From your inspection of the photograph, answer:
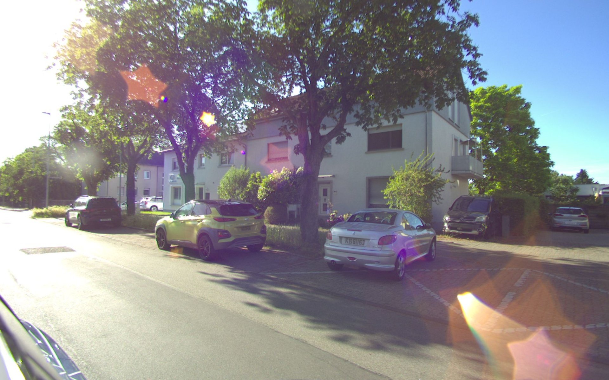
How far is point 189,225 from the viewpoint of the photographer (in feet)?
28.8

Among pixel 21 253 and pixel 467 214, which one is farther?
pixel 467 214

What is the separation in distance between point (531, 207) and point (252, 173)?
56.8 ft

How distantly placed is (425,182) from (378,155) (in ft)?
12.7

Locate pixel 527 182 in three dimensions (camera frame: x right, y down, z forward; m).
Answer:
(19.46, -0.50, 27.10)

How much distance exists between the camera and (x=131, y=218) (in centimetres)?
1823

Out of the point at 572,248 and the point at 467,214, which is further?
the point at 467,214

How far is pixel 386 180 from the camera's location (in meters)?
17.5

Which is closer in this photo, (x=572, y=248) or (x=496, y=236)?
(x=572, y=248)

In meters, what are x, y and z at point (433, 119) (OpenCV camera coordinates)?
(6.77, -3.41, 16.06)

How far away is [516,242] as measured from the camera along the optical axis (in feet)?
38.7

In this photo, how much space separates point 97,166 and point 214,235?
63.8ft

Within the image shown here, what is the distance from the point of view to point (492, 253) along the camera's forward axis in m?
9.34

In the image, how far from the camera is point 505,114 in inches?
1048

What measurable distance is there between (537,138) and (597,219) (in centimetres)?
1043

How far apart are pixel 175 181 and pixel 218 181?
6.79m

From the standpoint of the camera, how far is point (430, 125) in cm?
1596

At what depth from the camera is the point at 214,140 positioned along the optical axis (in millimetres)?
16637

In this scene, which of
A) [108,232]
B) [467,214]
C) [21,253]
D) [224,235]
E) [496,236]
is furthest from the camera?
[108,232]

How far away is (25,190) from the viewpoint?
44350mm

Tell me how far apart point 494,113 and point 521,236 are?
16.8 meters

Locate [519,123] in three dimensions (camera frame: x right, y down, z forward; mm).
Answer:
(17602, -5103, 25413)

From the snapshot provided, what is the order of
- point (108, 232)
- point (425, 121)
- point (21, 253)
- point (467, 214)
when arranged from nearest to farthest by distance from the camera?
1. point (21, 253)
2. point (467, 214)
3. point (108, 232)
4. point (425, 121)
